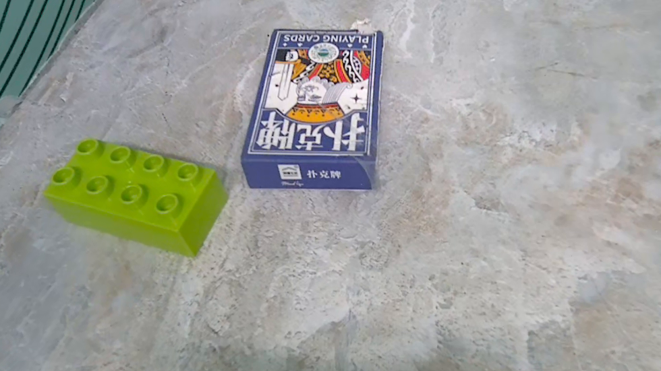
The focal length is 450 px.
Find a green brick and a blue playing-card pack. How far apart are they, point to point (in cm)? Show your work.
Green brick: pixel (152, 199), depth ≈ 19.4 cm
Blue playing-card pack: pixel (314, 123), depth ≈ 21.5 cm
Difference across the image ≈ 7.5 cm
Depth difference = 21.5 − 19.4 = 2.1 cm
Total distance = √(difference across the image² + depth difference²) = √(7.5² + 2.1²) = 7.8 cm
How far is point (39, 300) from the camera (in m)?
0.190
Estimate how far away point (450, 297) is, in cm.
18.5
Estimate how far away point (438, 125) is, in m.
0.236
